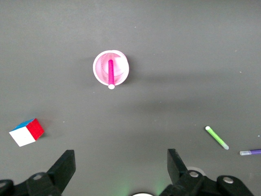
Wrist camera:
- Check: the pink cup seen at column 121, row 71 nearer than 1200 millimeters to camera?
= yep
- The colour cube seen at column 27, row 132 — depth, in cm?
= 50.0
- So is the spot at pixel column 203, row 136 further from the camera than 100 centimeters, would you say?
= nope
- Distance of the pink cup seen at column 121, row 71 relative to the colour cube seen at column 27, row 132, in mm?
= 356
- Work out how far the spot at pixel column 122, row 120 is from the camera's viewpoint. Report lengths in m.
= 0.560
